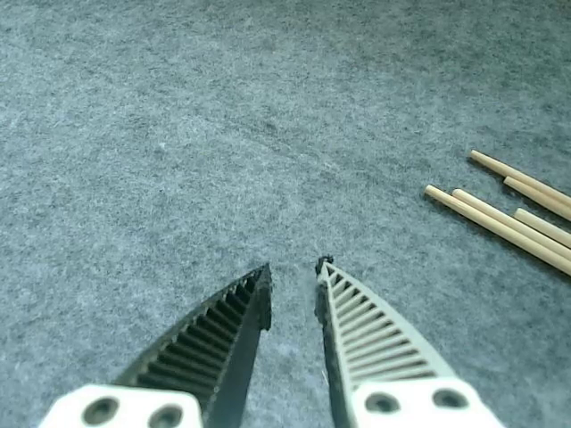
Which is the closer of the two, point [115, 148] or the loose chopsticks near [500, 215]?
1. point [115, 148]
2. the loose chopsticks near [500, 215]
2. the loose chopsticks near [500, 215]
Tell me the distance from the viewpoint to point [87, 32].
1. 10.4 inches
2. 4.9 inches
1. 10.4 inches
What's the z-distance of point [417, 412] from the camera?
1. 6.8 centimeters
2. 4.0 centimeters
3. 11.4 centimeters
1. 6.8 centimeters
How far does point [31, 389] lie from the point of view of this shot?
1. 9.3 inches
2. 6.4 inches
2. 6.4 inches
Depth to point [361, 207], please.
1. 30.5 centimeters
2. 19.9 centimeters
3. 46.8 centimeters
2. 19.9 centimeters
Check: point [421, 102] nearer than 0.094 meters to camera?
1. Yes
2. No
2. No
